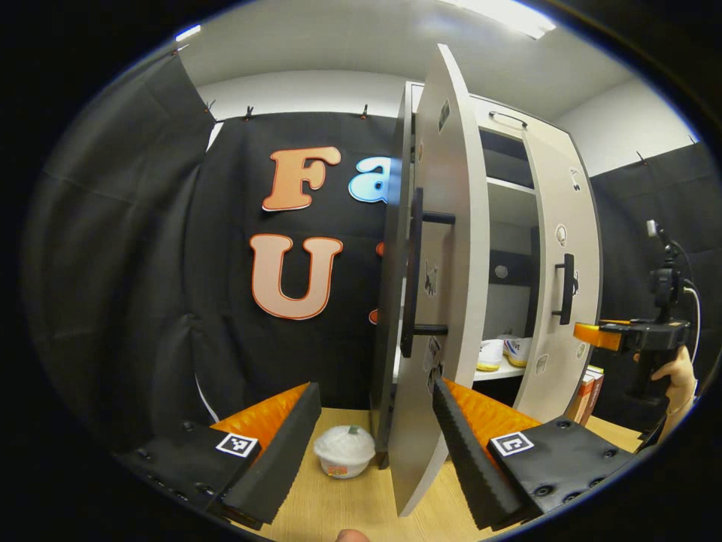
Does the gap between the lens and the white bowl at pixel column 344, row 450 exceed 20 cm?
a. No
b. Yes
b. Yes
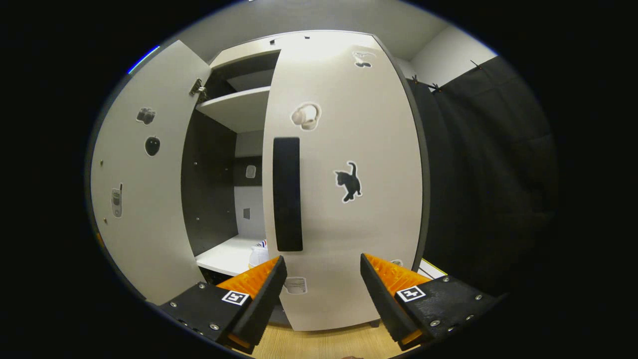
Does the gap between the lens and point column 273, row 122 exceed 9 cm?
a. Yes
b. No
a. Yes
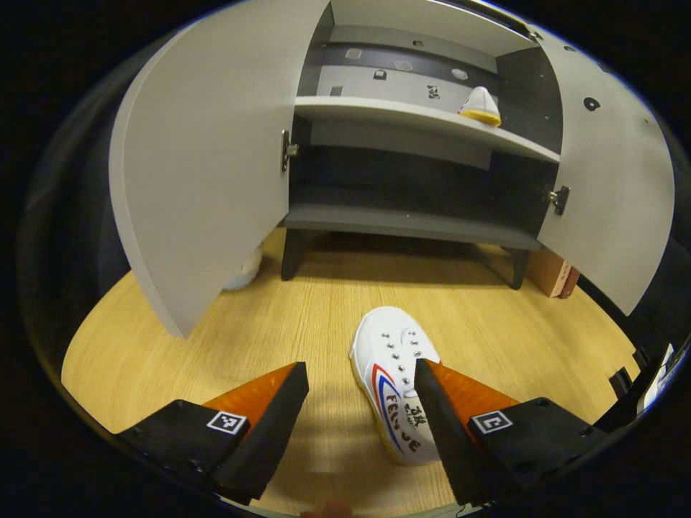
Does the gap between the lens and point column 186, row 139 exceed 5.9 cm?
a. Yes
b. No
a. Yes
